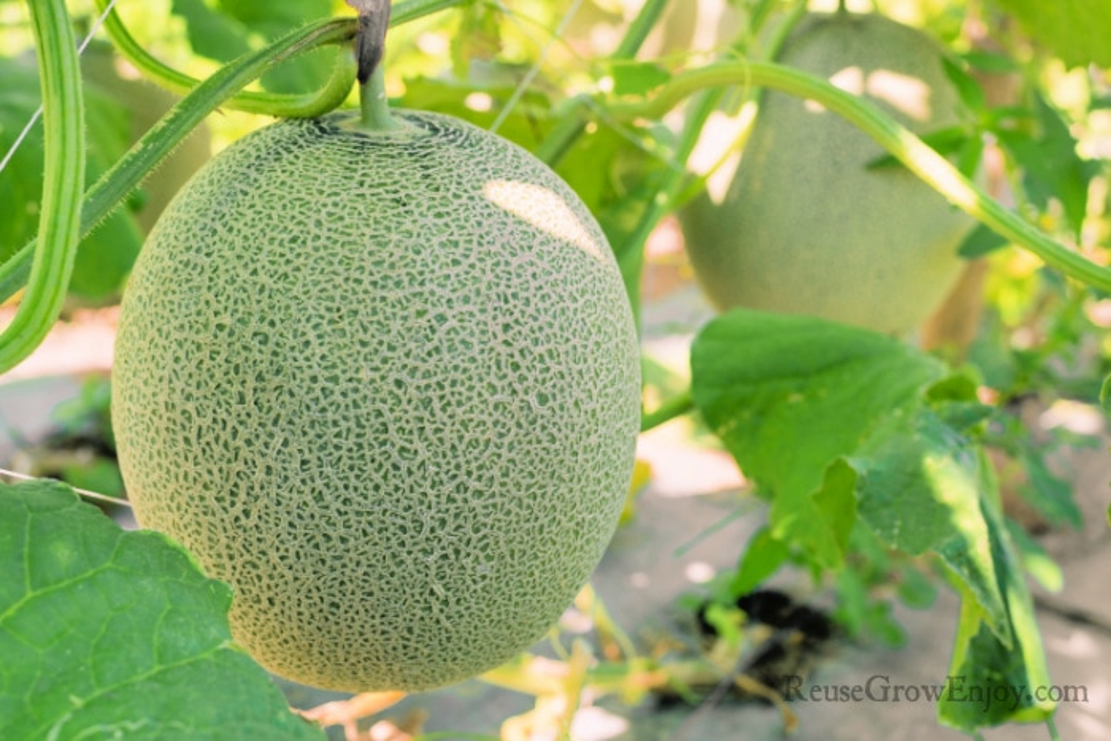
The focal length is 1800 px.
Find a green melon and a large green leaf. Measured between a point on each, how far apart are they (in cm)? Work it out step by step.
Green melon: at (380, 397), depth ≈ 49.8 cm
Large green leaf: at (992, 657), depth ≈ 61.1 cm
Gap across the image ≈ 21.6 cm
Depth gap = 61.1 - 49.8 = 11.3 cm
Distance = √(gap across the image² + depth gap²) = √(21.6² + 11.3²) = 24.4 cm
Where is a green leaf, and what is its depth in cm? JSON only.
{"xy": [802, 411], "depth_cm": 68.1}
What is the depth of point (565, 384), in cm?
51.7
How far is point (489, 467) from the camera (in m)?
0.507
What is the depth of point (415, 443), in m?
0.501
